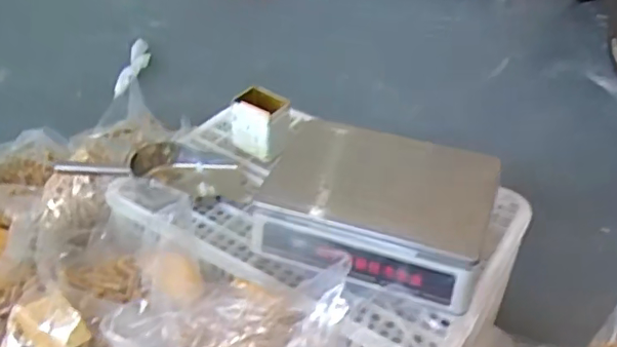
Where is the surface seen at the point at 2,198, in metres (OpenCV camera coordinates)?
(-0.559, 0.046, 1.050)

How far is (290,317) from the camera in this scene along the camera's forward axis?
2.286 ft

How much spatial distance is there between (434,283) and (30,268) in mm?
549

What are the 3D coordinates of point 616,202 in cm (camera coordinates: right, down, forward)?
(91.0, 8.6, 169.6)

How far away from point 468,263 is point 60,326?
0.494 metres

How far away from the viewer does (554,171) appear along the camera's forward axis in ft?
5.659

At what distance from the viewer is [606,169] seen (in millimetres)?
1786

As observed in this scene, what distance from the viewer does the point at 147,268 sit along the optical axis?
800mm

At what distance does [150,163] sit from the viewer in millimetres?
928

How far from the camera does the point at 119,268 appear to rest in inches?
32.49

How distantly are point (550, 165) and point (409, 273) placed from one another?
1183 millimetres

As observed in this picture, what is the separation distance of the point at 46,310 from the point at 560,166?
1529 millimetres

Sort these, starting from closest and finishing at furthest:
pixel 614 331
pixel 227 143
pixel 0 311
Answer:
pixel 0 311 < pixel 614 331 < pixel 227 143

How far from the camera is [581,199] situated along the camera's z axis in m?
1.669

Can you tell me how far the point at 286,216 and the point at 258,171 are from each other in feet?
0.810

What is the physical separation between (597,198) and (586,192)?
0.033 m

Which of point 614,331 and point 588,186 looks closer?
point 614,331

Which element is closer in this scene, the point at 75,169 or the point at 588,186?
the point at 75,169

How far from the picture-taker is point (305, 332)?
0.649m

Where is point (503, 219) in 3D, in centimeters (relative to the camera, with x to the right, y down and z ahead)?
(32.1, 7.5, 94.4)

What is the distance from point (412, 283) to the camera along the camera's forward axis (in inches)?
28.60

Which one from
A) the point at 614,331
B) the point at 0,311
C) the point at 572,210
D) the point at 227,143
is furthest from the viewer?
the point at 572,210

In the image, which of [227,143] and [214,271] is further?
[227,143]
